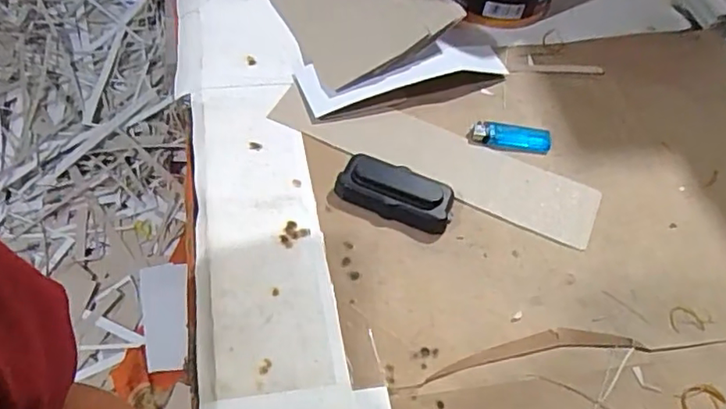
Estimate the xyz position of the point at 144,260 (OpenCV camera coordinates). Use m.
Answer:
(-0.487, 0.124, 1.268)

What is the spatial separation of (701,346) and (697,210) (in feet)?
0.51

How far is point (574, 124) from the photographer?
25.72 inches

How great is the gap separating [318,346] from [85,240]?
993 millimetres

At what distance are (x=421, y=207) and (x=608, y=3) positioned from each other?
43.9 centimetres

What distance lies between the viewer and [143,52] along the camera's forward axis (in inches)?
58.27

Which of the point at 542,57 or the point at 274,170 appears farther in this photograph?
the point at 542,57

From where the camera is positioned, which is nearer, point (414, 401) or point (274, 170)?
point (414, 401)

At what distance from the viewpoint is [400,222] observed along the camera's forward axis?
53.8 centimetres

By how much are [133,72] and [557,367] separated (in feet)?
4.34

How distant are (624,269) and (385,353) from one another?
0.24m

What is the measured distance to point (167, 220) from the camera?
1324 millimetres

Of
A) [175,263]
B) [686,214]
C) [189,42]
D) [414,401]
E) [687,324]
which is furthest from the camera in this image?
[175,263]

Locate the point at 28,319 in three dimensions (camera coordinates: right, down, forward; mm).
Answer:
(-194, 67, 328)

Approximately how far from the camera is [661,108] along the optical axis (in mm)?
669

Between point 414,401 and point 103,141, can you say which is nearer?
point 414,401

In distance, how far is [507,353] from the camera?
1.569ft

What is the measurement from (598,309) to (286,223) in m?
0.28

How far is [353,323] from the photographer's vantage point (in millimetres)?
476

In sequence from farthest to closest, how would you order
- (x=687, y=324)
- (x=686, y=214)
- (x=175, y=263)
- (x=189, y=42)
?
(x=175, y=263) > (x=189, y=42) > (x=686, y=214) > (x=687, y=324)

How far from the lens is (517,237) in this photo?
0.55m

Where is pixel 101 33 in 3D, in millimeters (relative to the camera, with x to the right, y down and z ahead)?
(-699, -458, 1519)

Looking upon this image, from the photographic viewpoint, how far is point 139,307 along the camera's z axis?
3.950 ft
